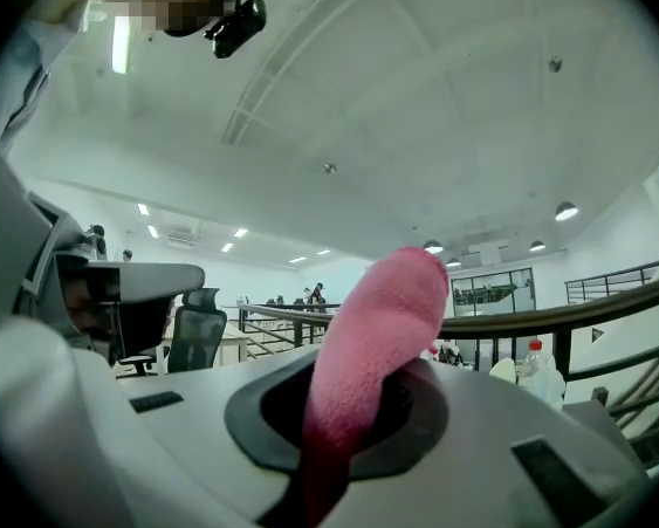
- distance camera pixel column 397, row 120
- 2.10 meters.
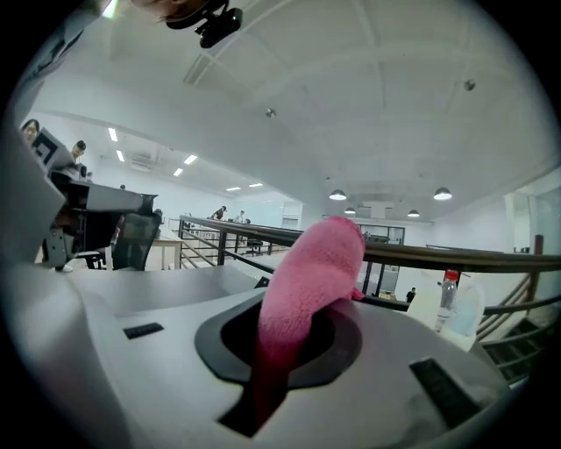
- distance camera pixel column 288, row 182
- 4.15 meters.
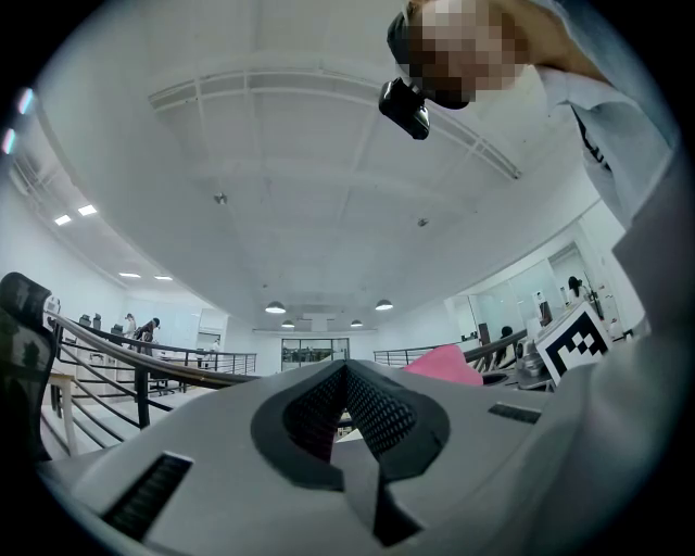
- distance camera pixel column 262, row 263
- 4.44 meters.
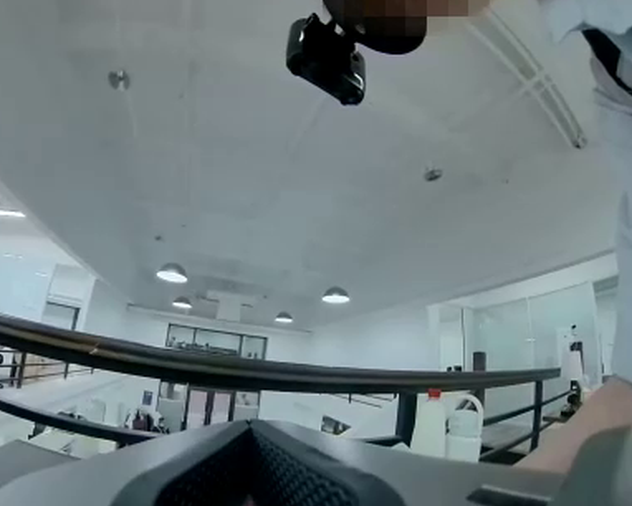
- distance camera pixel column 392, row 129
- 2.99 meters.
